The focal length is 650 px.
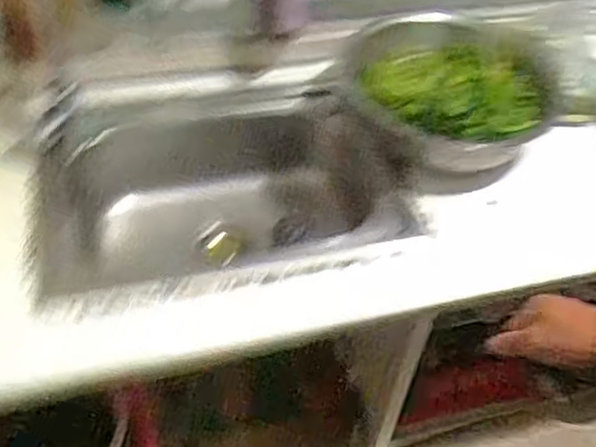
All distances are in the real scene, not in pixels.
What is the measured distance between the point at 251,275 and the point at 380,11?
0.576 meters

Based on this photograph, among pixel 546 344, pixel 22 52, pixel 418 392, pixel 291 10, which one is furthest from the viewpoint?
pixel 418 392

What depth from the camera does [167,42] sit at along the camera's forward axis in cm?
105.4

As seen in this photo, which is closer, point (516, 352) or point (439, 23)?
point (516, 352)

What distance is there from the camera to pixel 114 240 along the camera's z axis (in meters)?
1.041

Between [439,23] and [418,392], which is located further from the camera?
[418,392]

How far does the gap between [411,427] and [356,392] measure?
0.148 metres

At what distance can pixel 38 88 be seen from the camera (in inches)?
38.80

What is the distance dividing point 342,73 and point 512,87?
0.970ft

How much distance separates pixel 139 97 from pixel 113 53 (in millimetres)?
82

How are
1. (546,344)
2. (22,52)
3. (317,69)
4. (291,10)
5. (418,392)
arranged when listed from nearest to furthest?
(546,344)
(22,52)
(291,10)
(317,69)
(418,392)

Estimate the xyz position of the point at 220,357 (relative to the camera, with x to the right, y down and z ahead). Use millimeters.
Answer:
(-96, 166, 809)

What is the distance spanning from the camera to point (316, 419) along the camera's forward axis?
4.556 ft

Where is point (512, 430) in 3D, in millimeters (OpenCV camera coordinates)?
(479, 461, 1448)

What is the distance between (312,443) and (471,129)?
80.0cm

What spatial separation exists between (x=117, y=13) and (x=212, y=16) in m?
0.148

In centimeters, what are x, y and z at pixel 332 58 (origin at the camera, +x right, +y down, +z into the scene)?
(6.4, -30.2, 117.3)

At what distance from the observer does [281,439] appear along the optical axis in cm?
138.4

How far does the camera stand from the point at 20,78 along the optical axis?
97.0 centimetres

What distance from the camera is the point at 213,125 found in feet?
3.600

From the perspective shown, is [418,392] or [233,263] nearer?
[233,263]

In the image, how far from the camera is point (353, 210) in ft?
3.202

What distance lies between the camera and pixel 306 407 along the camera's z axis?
1.383 metres
